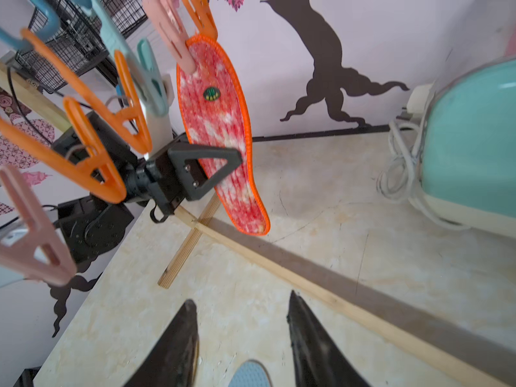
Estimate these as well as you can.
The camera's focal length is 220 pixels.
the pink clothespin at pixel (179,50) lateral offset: left: 5.5 cm
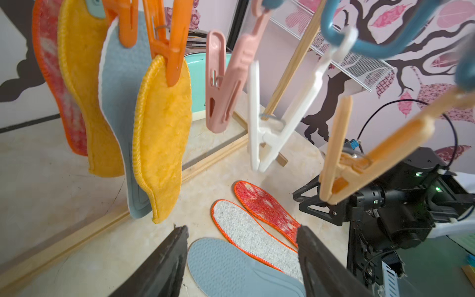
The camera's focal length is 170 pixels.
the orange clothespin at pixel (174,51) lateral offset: left: 4.6 cm
